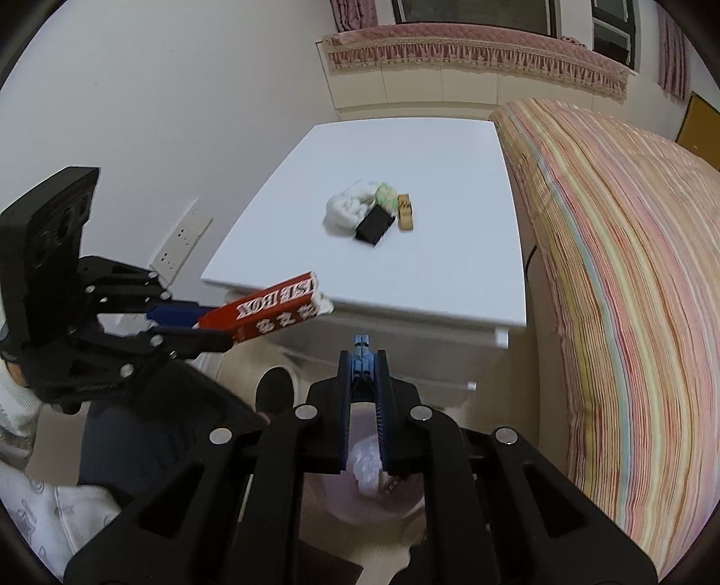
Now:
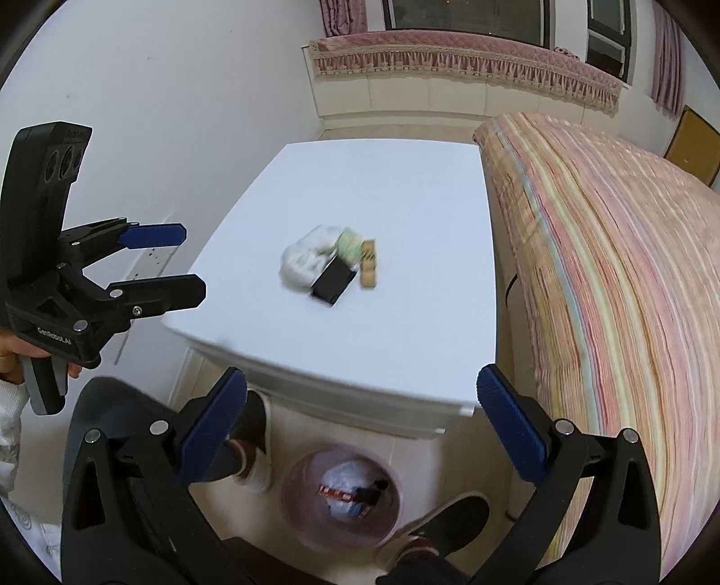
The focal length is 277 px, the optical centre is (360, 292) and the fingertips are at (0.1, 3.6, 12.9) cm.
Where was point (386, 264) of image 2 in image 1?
[420, 212]
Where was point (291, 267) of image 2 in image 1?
[338, 210]
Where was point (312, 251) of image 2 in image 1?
[355, 199]
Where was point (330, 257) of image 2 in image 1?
[370, 206]
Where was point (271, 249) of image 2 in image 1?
[310, 207]
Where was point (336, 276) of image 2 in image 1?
[377, 221]
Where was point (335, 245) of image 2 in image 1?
[374, 196]
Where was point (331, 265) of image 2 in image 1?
[372, 212]
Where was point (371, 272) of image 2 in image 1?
[409, 217]
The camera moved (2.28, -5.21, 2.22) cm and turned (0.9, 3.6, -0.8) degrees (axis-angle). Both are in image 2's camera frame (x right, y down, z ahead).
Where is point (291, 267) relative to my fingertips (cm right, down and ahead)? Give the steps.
Same point in image 1: (338, 210)
Lens distortion: small
Corrected for the turn = (338, 210) rotated by (-0.9, -3.6, 0.8) degrees = (322, 214)
Shift in y = 214 - 267 = -53 px
Pixels from centre = 214 - 292 = -78 px
Depth = (focal length · move down - pixels from centre · move ahead) / shift = (277 · (-5.21) - (-78) · 2.22) / (-53) = (-1443.17 - (-173.16)) / (-53) = -1270.01 / (-53) = 24.0 cm
Right of the camera = (x - centre x) · depth / focal length = (291 - 360) · 24.0 / 277 = -6.0 cm
Down from the camera = (y - centre y) · depth / focal length = (267 - 292) · 24.0 / 277 = -2.2 cm
Offset = (right, down, depth) - fingertips = (-6.0, -2.2, 24.0) - (0.1, 3.6, 12.9) = (-6.1, -5.8, 11.1) cm
Between the fingers? no
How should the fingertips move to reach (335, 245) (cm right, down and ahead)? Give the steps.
Same point in image 1: (374, 196)
Lens distortion: too large to triangulate
Depth ≈ 24.6 cm
Right of the camera = (x - centre x) · depth / focal length = (335 - 360) · 24.6 / 277 = -2.2 cm
Down from the camera = (y - centre y) · depth / focal length = (245 - 292) · 24.6 / 277 = -4.2 cm
Offset = (right, down, depth) - fingertips = (-2.2, -4.2, 24.6) - (0.1, 3.6, 12.9) = (-2.3, -7.8, 11.7) cm
Between the fingers? no
